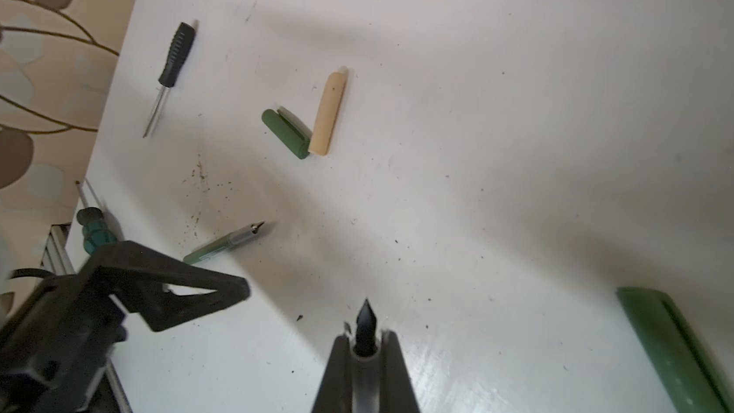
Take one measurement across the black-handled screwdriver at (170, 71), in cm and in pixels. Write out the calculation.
Actual size ≈ 14.7 cm
Edges: (144, 137), (189, 25)
Size in the image = √((189 − 144)² + (137 − 25)²) = 121 px
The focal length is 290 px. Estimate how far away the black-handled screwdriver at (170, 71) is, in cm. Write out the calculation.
Depth = focal length × actual size ÷ size in the image = 290 × 14.7 ÷ 121 = 35.2 cm
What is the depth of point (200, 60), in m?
0.337
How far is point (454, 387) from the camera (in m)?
0.160
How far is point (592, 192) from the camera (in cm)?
13.8
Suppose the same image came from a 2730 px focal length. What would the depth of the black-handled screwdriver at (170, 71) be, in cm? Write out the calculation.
Depth = focal length × actual size ÷ size in the image = 2730 × 14.7 ÷ 121 = 331.7 cm
